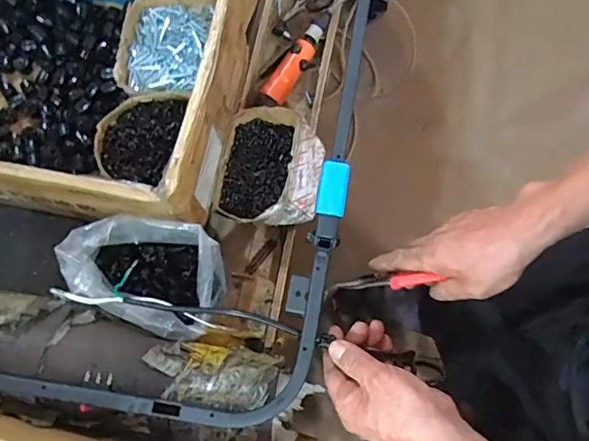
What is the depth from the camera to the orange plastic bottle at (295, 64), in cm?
84.1
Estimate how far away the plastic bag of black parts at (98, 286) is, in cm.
62.3
